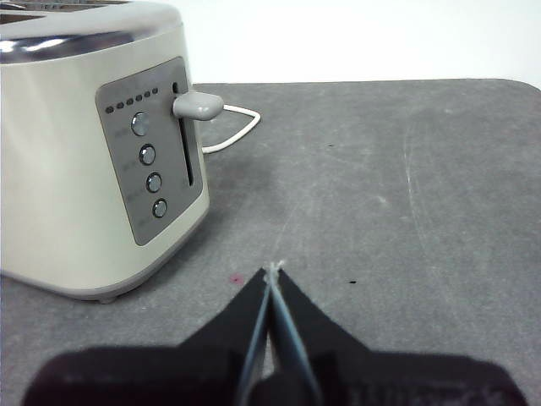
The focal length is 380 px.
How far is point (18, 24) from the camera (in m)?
0.194
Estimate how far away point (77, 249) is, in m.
0.236
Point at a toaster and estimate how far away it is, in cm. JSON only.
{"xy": [92, 161], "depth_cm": 21.4}
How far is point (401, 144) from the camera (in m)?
0.495
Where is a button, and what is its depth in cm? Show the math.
Pixel: (139, 124)
Endpoints: (140, 112), (140, 135)
Span in pixels = 135 − 112 = 23 px
Physical span ≈ 1.4 cm
Distance from the camera = focal length × physical span ÷ span in pixels = 380 × 1.4 ÷ 23 = 23.1 cm
